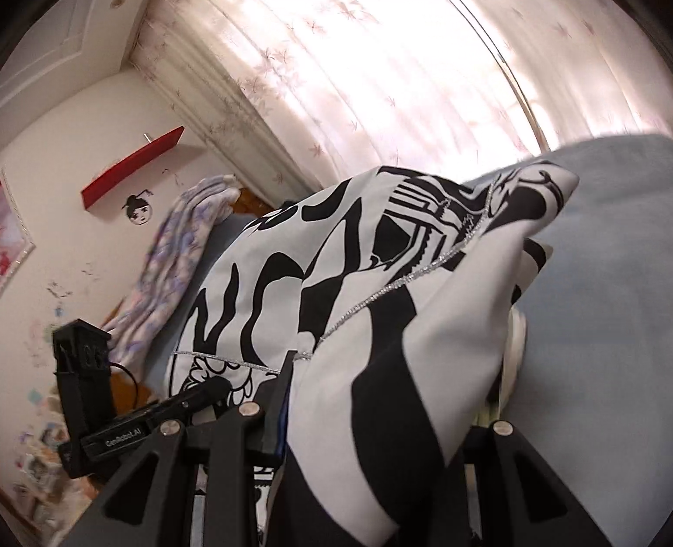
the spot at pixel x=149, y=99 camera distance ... 1095 mm
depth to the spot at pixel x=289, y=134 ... 1072 mm
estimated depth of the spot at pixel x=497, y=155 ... 792 mm
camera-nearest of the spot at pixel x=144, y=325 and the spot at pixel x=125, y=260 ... the spot at pixel x=144, y=325
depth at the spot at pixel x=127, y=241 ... 1024 mm
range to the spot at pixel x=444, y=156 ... 897 mm
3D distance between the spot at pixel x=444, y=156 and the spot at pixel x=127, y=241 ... 1474 mm
